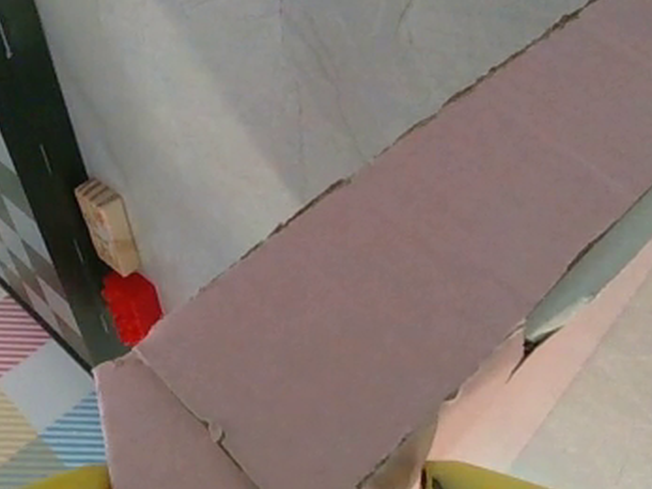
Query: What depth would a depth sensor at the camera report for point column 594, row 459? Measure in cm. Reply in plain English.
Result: That's 26.1cm.
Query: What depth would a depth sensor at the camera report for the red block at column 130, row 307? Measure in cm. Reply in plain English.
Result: That's 46.8cm.
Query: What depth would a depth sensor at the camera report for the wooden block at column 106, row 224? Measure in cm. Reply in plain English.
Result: That's 42.4cm.
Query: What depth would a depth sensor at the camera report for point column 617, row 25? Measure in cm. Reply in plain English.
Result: That's 13.6cm.
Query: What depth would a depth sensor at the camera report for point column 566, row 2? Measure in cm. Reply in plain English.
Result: That's 16.8cm.
